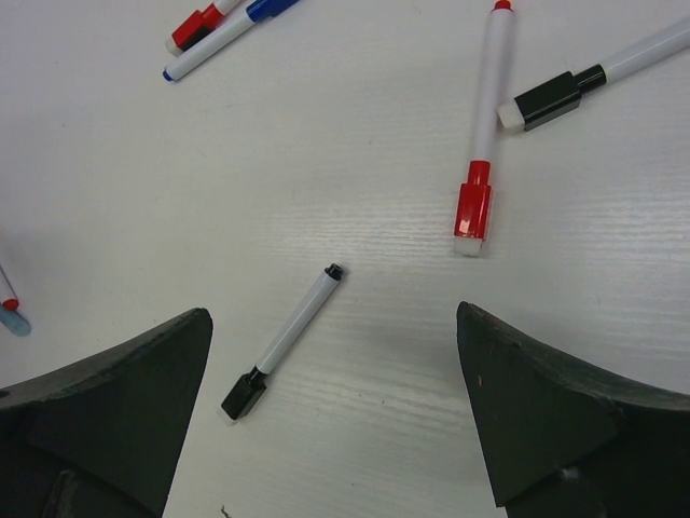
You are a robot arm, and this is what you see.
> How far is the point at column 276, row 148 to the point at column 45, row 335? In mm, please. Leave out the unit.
241
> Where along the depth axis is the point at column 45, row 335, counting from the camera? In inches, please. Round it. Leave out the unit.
13
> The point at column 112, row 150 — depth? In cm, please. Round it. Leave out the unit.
30
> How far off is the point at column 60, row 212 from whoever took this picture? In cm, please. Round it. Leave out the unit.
32
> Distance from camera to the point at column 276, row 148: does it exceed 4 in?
Yes.
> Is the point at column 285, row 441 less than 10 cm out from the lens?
No.
